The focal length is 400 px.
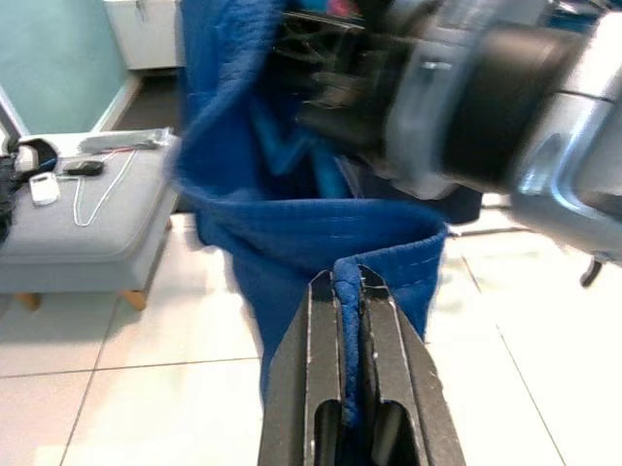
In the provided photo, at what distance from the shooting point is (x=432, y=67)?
0.349ft

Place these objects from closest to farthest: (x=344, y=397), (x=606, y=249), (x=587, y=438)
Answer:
(x=344, y=397)
(x=606, y=249)
(x=587, y=438)

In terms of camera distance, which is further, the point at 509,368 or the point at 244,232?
the point at 509,368

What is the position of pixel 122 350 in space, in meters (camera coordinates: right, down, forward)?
(-0.499, 0.309, 1.020)

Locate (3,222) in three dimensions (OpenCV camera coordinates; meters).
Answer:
(-0.679, -0.020, 0.855)

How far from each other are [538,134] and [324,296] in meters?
0.070

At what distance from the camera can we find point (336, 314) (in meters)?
0.080

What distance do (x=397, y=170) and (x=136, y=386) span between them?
1043 millimetres

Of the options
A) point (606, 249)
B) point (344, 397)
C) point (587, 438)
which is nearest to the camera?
point (344, 397)

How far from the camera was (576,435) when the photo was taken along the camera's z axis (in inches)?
34.11

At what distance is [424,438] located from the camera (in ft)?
0.198

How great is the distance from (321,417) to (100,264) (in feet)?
3.043

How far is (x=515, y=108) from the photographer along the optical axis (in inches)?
4.08

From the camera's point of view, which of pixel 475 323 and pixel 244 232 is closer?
pixel 244 232

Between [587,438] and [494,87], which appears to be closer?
[494,87]

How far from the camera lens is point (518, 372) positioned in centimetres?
97.1

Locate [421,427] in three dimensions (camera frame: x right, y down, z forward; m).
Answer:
(0.017, 0.031, 0.062)

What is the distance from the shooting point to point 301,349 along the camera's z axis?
7.3cm

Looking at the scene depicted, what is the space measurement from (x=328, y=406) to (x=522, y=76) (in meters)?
0.094

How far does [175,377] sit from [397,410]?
103.7 cm

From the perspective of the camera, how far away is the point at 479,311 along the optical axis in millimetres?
1103

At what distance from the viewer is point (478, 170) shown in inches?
4.49

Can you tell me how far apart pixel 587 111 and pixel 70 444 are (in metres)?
1.113
